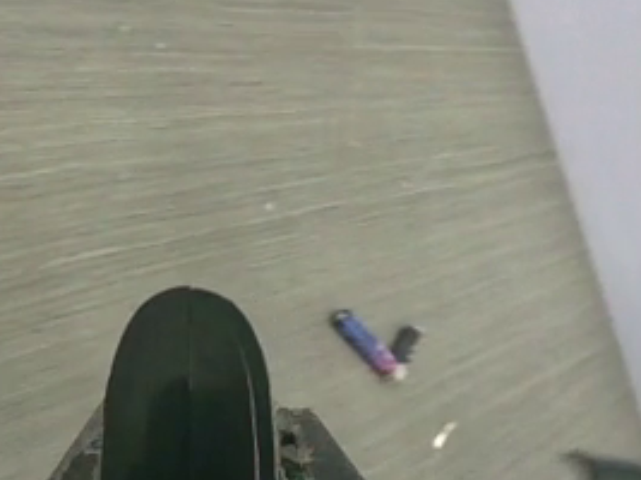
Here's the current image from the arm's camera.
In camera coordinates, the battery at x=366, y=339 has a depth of 52.4 cm.
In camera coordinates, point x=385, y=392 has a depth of 53.5 cm.
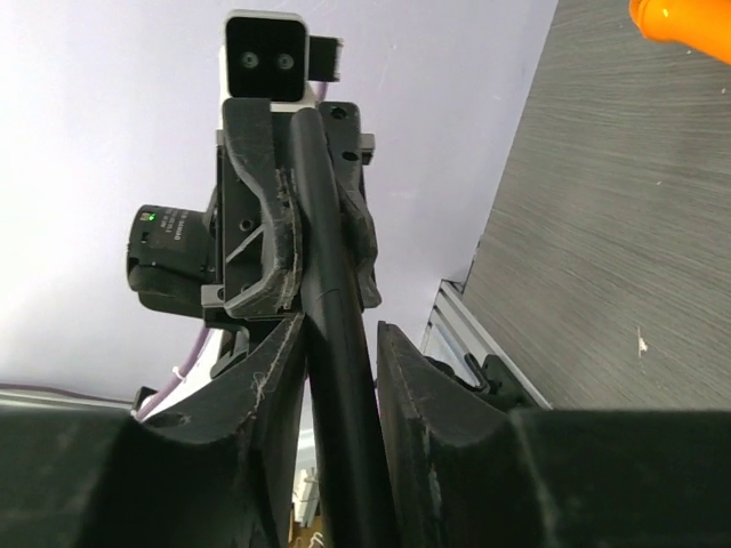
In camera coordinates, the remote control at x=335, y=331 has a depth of 13.2 cm.
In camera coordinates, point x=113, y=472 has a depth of 3.5 cm.
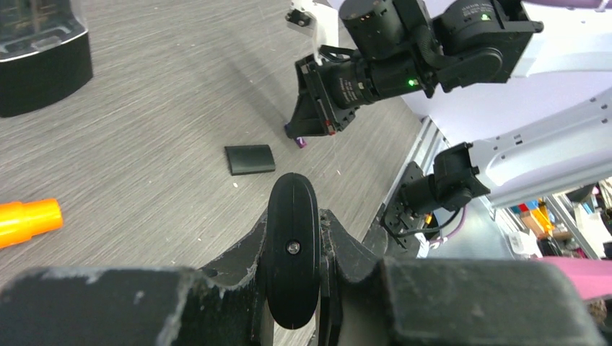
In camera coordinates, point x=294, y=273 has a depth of 7.8 cm.
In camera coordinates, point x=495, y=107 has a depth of 70.7 cm.
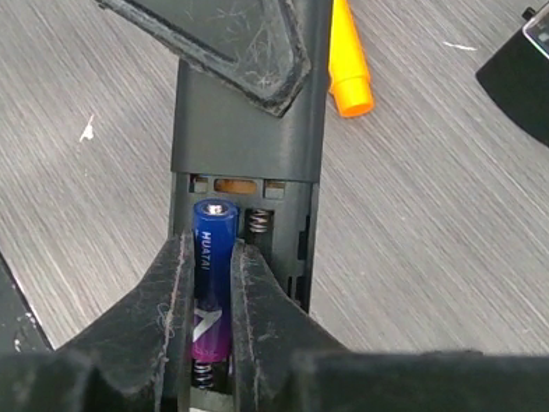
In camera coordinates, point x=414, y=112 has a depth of 45.7 cm.
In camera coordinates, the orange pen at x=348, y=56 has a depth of 43.7 cm.
